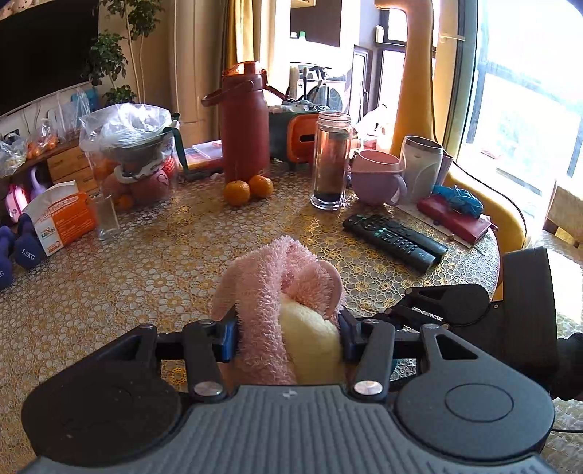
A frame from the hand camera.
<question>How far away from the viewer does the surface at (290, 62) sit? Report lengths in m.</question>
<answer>1.547</answer>
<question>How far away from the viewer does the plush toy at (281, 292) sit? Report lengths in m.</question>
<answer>0.124</answer>
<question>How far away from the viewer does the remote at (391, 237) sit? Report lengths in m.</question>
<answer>0.407</answer>
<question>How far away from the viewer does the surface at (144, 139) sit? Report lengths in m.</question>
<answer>0.429</answer>
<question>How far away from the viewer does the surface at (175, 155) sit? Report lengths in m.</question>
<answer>0.527</answer>
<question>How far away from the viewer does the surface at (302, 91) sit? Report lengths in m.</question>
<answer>1.763</answer>
